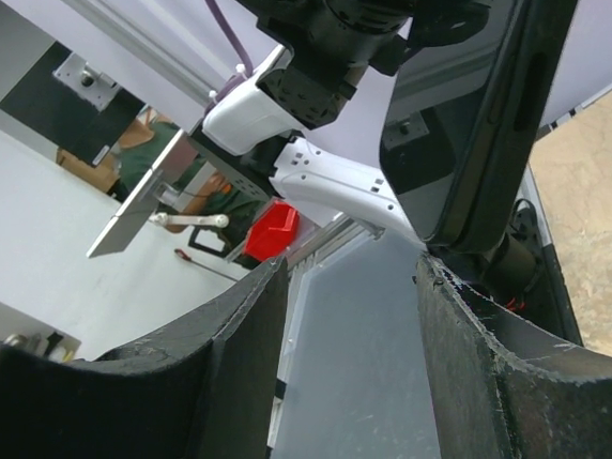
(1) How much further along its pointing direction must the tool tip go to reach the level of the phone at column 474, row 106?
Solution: Approximately 1.9 cm
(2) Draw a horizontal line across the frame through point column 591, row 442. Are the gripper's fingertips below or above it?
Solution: Above
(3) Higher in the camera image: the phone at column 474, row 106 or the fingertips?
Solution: The phone at column 474, row 106
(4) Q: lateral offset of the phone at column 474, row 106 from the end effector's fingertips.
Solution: 3.3 cm to the right
